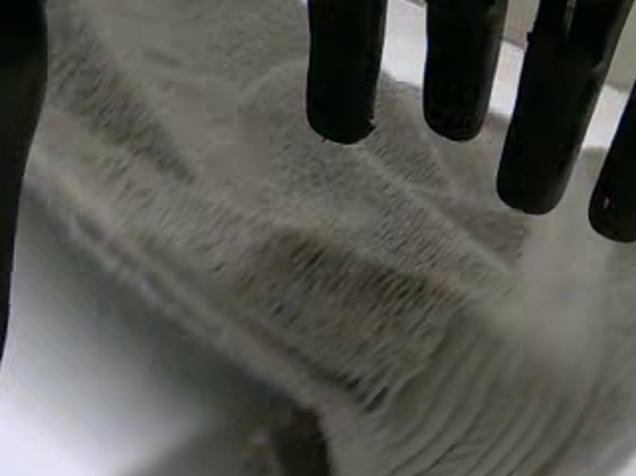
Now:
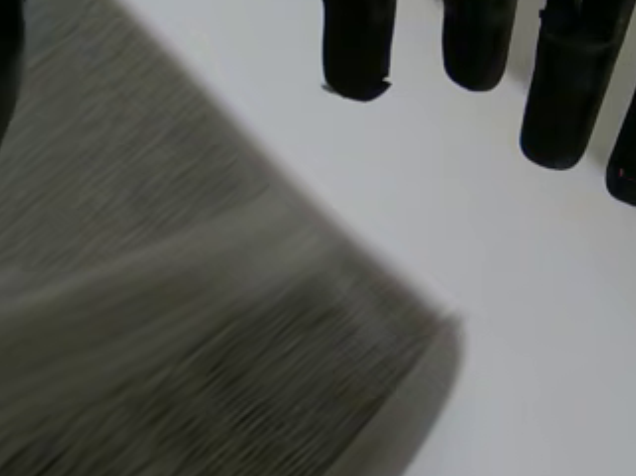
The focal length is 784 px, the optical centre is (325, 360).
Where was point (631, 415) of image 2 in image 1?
out of view
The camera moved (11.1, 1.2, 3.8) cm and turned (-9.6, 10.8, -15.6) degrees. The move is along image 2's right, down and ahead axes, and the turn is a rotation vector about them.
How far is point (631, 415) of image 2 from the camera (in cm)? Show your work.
Match in image 1: out of view, so can't triangulate
Estimated depth ≈ 39.7 cm
